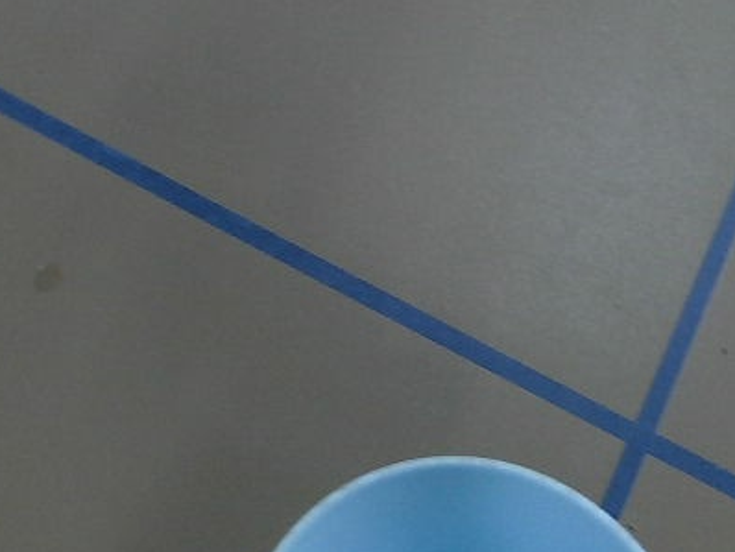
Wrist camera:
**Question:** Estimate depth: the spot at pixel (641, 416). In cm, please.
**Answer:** 37 centimetres

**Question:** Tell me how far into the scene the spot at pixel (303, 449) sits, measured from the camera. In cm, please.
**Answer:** 35 centimetres

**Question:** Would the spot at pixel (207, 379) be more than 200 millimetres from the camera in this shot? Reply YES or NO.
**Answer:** YES

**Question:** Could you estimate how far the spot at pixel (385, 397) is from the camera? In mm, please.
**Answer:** 360 millimetres

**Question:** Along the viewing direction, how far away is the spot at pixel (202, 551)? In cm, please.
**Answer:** 33 centimetres

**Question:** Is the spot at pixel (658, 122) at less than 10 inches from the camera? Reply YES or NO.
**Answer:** NO

